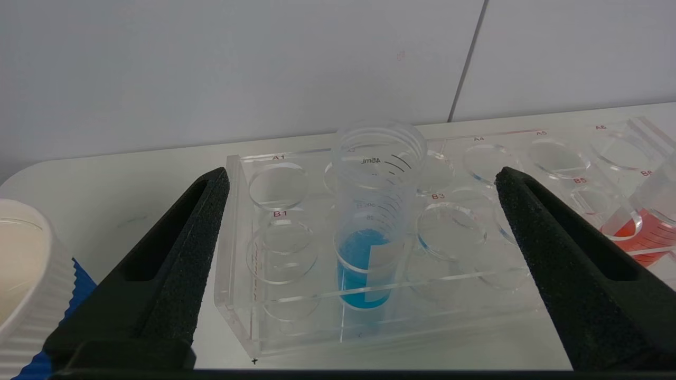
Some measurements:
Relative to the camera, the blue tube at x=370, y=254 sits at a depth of 13.6 centimeters.
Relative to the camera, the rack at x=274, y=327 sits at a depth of 19.9 centimeters.
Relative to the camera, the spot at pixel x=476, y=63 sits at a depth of 27.4 centimeters.
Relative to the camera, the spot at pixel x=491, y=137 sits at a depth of 19.3 centimeters.
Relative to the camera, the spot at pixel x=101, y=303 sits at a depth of 6.4 centimeters.
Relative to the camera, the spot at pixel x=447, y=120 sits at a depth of 31.6 centimeters.
